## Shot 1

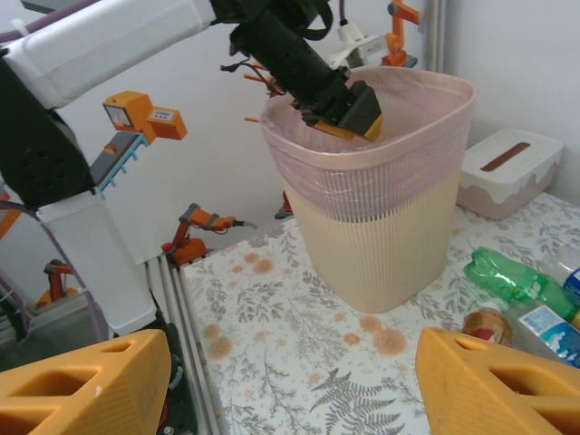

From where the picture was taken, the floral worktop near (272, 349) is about 55.5 cm away.
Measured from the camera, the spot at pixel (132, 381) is 7.4 cm away.
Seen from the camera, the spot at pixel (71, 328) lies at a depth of 69.1 cm.
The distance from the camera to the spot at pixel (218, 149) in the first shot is 74.0 cm.
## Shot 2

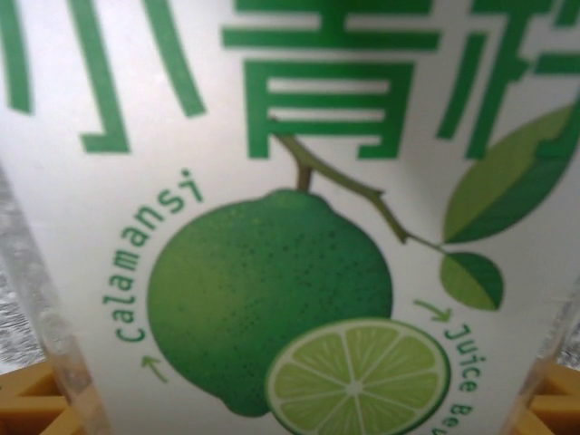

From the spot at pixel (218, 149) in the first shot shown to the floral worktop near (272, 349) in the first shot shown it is 41.0 cm.
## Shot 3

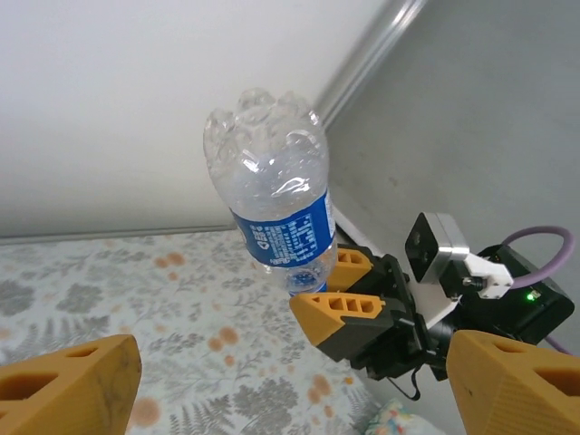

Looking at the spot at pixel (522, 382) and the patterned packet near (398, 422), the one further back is the patterned packet near (398, 422).
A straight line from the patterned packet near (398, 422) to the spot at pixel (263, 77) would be 73.8 cm long.
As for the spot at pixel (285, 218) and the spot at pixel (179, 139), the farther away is the spot at pixel (179, 139).
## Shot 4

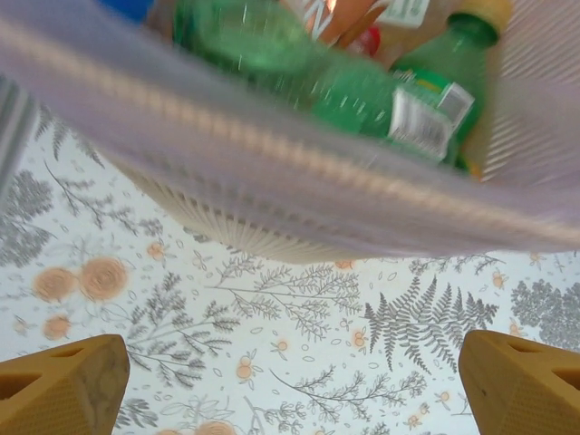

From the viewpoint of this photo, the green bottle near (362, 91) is 12.1 cm away.
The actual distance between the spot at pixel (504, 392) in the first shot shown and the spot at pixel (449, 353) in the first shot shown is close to 1.5 cm.
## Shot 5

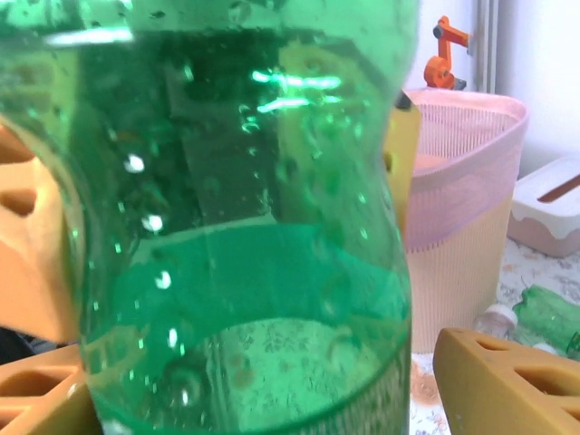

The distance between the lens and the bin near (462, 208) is 36.4 cm.
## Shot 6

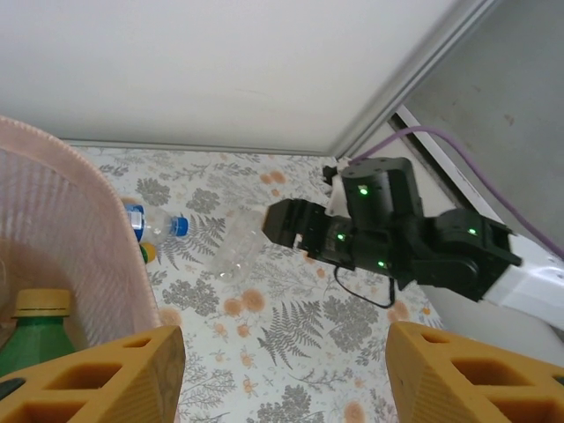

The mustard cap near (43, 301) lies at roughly 22.8 cm from the camera.
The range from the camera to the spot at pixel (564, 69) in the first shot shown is 63.0 cm.
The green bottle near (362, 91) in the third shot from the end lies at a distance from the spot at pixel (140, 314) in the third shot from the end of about 29.4 cm.
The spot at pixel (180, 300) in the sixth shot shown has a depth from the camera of 50.1 cm.
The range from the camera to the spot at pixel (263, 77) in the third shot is 74.1 cm.
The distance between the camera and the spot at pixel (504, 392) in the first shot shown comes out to 6.1 cm.
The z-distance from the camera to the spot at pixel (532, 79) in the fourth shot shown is 19.7 cm.
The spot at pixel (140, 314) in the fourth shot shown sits 32.8 cm from the camera.
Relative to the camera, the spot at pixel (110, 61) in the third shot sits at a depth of 51.6 cm.
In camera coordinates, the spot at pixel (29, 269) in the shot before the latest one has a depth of 5.5 cm.
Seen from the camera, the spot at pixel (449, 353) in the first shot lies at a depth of 7.6 cm.
